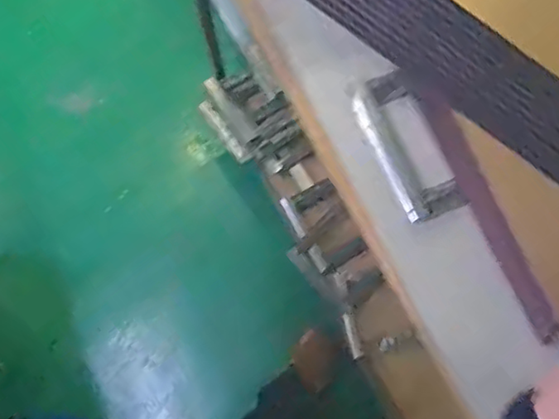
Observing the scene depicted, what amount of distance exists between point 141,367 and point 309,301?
16.38 inches

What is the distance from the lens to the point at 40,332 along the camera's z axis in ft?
4.979

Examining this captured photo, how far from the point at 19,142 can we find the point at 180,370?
749 mm

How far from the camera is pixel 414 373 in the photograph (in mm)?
1225

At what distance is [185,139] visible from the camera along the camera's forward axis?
1.596m

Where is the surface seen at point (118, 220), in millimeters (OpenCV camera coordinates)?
(-413, 28, 1602)

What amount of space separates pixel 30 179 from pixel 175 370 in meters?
0.654

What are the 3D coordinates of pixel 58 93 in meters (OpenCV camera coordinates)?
(-0.582, -0.304, 1.649)

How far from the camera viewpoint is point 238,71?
1.404 m

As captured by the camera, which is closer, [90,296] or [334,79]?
[334,79]

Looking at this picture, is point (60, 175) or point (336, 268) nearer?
point (336, 268)

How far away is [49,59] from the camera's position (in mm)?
1622

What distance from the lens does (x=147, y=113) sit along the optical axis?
163.8cm

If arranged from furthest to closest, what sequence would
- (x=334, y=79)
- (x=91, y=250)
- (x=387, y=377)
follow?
(x=91, y=250)
(x=387, y=377)
(x=334, y=79)

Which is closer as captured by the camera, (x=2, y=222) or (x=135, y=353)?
(x=135, y=353)

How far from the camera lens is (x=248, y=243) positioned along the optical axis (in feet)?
4.862

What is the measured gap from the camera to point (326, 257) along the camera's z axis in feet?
4.378

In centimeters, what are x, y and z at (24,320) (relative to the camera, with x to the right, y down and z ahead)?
(-61.6, 26.7, 153.1)

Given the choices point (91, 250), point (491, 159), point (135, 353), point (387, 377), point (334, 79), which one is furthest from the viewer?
point (91, 250)

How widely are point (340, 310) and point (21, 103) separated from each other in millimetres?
997

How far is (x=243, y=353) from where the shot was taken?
1378 mm

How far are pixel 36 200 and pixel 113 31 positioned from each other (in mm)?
484

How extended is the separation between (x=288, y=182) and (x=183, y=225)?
13.08 inches
